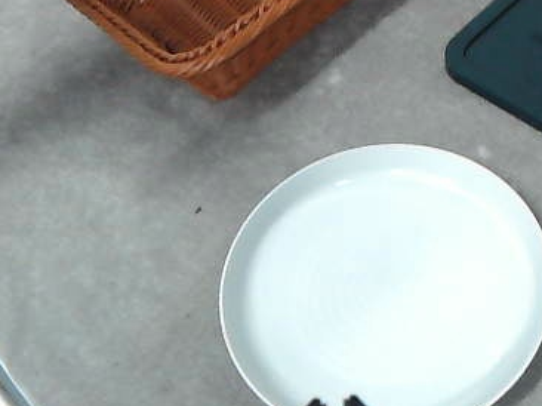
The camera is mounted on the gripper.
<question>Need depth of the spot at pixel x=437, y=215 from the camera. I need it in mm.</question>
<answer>around 395 mm</answer>
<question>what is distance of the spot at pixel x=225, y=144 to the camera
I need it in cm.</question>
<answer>around 47.8 cm</answer>
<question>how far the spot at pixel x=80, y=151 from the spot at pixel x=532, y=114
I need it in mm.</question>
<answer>around 318 mm</answer>
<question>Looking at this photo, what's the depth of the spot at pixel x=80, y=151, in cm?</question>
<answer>around 51.0 cm</answer>
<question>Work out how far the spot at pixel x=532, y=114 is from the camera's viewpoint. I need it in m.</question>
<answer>around 0.414 m</answer>
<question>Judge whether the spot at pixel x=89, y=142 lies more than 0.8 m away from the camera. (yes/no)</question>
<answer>no</answer>
